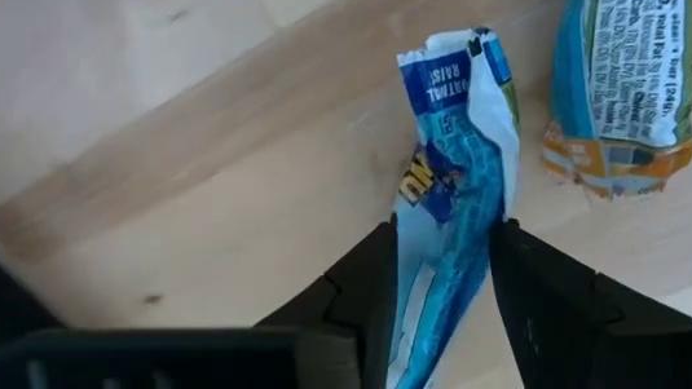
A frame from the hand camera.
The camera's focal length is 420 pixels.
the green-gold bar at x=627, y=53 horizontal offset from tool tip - right: 4.2 centimetres
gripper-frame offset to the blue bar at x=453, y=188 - right: 0.2 centimetres, up: 1.4 centimetres, back: 0.3 centimetres
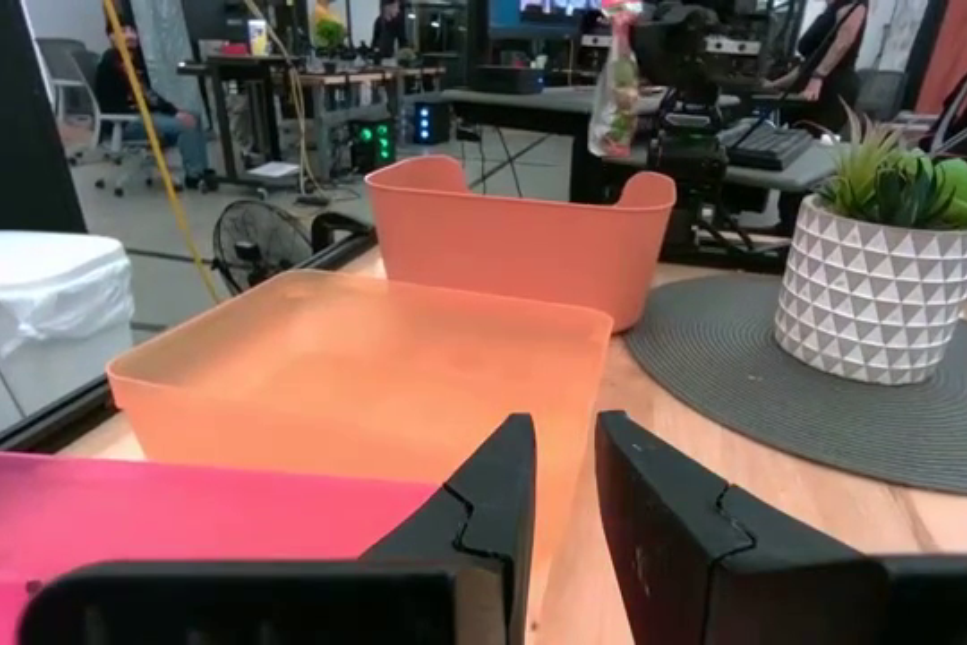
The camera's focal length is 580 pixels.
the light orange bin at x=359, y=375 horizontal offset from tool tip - left: 12.2 centimetres
